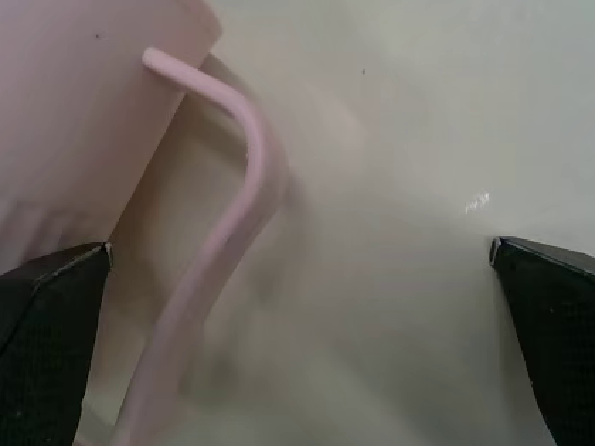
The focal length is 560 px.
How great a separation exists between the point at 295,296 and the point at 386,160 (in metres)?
0.03

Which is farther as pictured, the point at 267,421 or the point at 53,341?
the point at 267,421

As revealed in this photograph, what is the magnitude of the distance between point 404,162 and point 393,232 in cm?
1.4

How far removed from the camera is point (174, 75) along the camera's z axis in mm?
90

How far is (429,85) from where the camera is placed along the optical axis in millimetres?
108

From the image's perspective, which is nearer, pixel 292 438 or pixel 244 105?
pixel 244 105

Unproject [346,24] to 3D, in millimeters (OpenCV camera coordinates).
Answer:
(10, -41, 114)

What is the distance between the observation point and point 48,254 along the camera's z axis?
0.285ft

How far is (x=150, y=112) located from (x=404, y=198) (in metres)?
0.05

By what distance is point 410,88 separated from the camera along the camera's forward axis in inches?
4.30

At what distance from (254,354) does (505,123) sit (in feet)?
0.22

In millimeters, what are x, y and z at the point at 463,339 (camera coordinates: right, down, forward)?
(30, 21, 103)

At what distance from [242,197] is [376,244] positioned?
3.2 centimetres

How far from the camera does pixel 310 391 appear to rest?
113 millimetres

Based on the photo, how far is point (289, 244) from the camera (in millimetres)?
115

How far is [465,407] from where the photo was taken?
103mm

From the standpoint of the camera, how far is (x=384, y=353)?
0.11m

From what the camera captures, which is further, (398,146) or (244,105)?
(398,146)

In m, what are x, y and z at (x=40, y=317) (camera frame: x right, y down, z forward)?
(-0.033, 0.012, 0.071)

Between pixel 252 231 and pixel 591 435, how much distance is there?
0.06 meters

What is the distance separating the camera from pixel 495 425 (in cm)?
10.0
